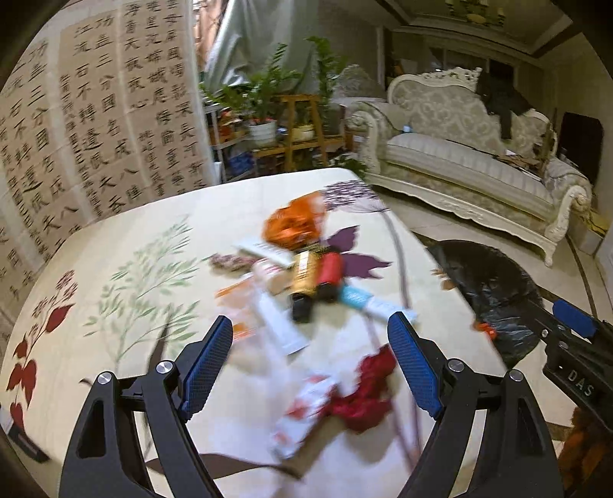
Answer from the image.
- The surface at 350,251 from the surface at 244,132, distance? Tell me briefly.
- Best guess: 1.329m.
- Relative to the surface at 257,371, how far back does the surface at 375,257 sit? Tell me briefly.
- The surface at 375,257 sits 0.092m further back.
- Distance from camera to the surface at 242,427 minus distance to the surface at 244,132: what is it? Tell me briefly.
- That's about -1.134m.
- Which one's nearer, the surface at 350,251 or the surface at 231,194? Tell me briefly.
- The nearer one is the surface at 350,251.
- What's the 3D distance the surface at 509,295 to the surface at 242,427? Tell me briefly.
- 0.501m
